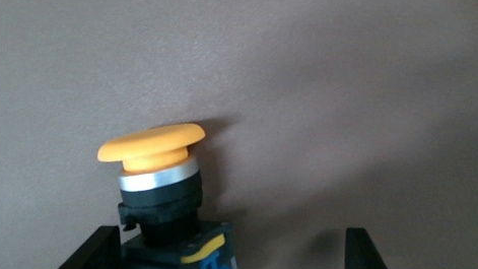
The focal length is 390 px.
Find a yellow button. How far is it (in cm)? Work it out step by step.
Position in the image: (149, 150)
Edges: (102, 161), (199, 139)
Span in the image = √((199 − 102)² + (161 − 139)²) = 99 px
Physical span ≈ 3.7 cm
Depth = focal length × physical span / span in the image = 390 × 3.7 / 99 = 14.6 cm
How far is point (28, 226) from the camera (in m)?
0.18
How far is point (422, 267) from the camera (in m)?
0.16
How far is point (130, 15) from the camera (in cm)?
16.6
